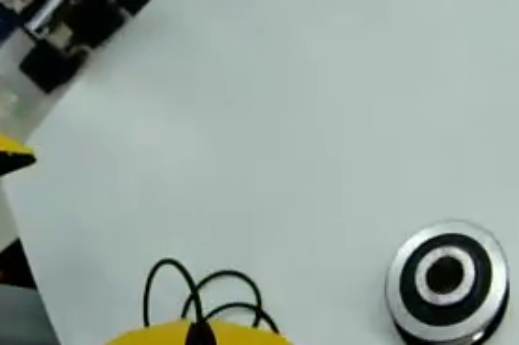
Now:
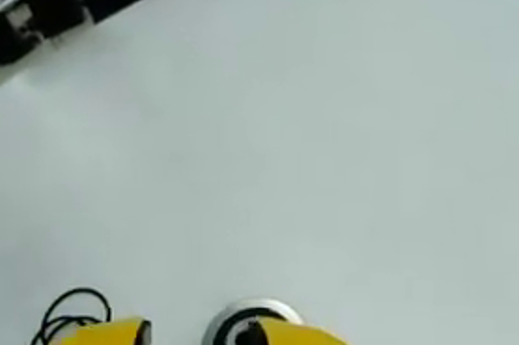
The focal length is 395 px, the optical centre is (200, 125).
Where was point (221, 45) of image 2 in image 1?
out of view
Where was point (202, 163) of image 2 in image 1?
[306, 104]
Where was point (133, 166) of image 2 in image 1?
[232, 130]
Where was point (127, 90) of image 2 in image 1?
[197, 59]
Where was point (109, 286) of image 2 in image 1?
[246, 263]
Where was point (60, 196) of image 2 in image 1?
[162, 185]
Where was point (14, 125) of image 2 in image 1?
[89, 132]
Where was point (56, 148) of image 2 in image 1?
[142, 138]
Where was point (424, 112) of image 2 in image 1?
out of view
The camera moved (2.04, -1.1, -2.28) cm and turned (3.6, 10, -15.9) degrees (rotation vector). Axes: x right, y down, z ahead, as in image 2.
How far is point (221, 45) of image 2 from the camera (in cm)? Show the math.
In image 1: out of view, so can't triangulate
Depth: about 39.8 cm
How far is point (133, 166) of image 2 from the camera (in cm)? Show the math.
In image 1: (232, 130)
Lens distortion: small
With the camera's turn undone = (232, 130) rotated by (-3.6, -10, 15.9) degrees = (158, 154)
Disparity in x = 158 - 133 = 25 px
Pixels from centre = 158 - 200 = -42 px
Depth = (focal length * move right - pixels from centre * move ahead) / disparity = (395 * 2.04 - (-42) * (-2.28)) / 25 = (805.8 - 95.76) / 25 = 710.04 / 25 = 28.4 cm
